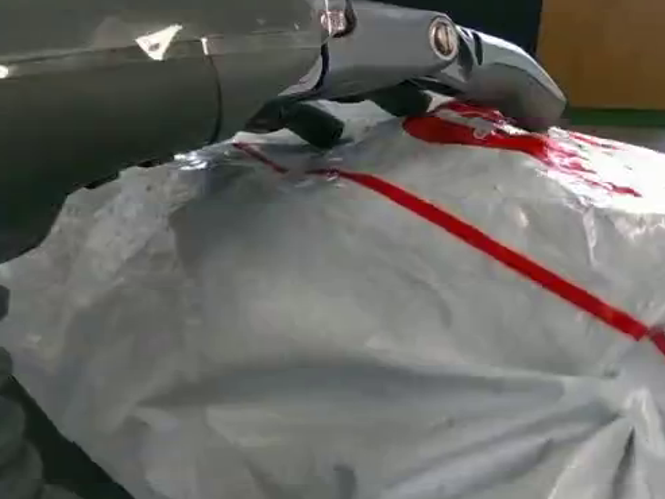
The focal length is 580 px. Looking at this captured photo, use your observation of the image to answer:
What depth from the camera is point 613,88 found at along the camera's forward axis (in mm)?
424

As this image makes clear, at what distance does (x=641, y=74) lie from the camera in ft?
1.358

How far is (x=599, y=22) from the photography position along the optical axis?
1.309 feet

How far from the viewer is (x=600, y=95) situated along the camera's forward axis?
429 mm
